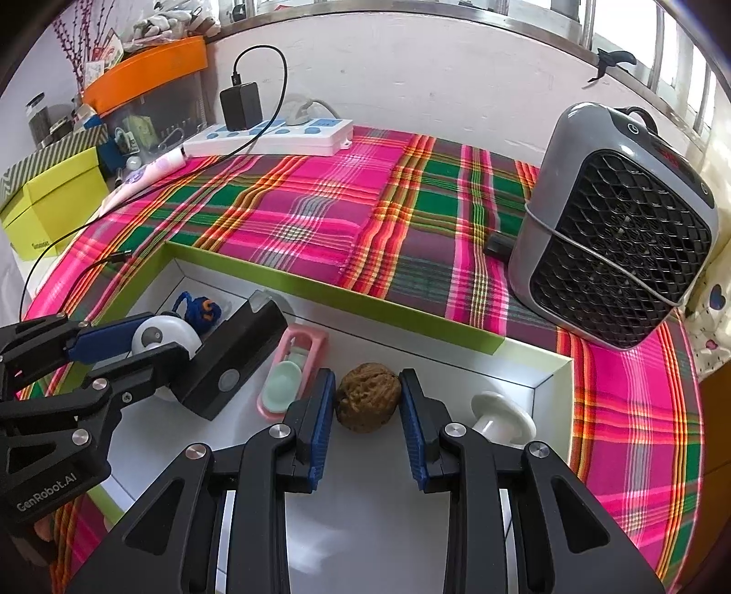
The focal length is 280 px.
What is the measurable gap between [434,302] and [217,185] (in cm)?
25.2

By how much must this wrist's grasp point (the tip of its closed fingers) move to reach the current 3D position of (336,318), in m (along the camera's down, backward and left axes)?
(-0.031, -0.008, 0.014)

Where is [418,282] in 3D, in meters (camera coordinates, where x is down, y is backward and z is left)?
(-0.015, -0.169, -0.034)

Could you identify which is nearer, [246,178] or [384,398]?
[384,398]

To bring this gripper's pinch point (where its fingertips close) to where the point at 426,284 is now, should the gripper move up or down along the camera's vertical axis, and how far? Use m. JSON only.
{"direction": "up", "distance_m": 0.050}

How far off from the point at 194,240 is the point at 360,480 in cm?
20.8

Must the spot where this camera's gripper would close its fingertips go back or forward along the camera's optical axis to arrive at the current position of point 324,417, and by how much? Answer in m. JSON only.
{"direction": "back", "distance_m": 0.042}

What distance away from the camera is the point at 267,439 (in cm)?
7.3

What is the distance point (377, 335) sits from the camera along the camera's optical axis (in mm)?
135

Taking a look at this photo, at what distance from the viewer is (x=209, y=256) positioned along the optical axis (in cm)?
13.7

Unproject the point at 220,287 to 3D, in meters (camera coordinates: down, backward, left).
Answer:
(-0.012, -0.159, 0.089)

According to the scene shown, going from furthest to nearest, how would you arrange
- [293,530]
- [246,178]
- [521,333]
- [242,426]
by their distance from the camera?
[246,178] → [521,333] → [242,426] → [293,530]

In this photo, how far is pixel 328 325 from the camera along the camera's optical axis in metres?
0.144

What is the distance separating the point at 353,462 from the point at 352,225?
156mm

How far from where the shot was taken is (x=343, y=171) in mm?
258

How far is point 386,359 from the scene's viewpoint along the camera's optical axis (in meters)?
0.137

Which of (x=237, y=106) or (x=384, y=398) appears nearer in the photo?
(x=384, y=398)

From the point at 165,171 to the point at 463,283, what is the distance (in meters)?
0.382

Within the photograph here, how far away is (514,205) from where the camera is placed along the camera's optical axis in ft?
0.759

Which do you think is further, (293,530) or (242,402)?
(242,402)

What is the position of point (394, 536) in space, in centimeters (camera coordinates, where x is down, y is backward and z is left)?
(9.7, -8.9, -1.3)

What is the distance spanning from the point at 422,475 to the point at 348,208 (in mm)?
196

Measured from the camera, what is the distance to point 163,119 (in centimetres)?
31.8

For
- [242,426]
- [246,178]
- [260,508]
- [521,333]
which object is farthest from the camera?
[246,178]

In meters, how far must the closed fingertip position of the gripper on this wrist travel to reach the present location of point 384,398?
0.029

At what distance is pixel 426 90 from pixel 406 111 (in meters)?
0.050

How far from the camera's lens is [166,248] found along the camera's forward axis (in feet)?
0.483
